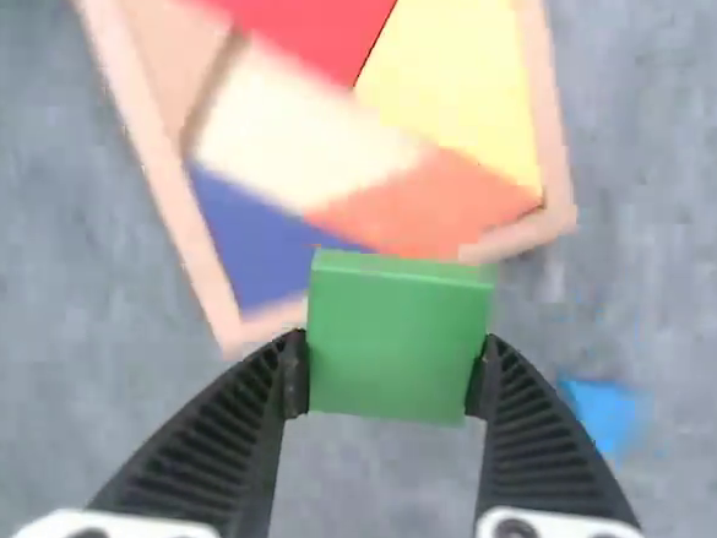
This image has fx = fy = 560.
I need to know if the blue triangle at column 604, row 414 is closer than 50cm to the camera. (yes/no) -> yes
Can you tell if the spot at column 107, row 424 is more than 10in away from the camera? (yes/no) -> no
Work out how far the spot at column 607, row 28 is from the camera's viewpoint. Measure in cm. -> around 17.7cm
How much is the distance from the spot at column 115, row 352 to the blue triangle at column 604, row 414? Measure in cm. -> around 17.6cm
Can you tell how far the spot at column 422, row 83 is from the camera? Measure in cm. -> around 16.2cm
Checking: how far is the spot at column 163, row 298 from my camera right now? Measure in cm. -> around 17.8cm
